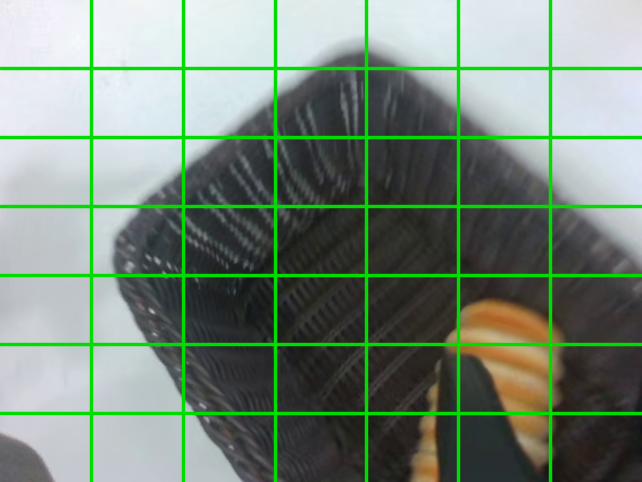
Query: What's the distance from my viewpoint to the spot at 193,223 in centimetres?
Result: 34.2
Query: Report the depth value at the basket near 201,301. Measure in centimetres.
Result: 36.1
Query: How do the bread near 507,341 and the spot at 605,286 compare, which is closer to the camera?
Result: spot at 605,286
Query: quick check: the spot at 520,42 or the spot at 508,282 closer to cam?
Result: spot at 508,282
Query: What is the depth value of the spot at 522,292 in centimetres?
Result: 35.2
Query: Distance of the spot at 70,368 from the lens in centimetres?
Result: 41.4
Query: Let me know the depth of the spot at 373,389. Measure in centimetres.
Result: 37.0
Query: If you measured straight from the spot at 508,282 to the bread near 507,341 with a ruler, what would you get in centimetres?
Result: 4.1
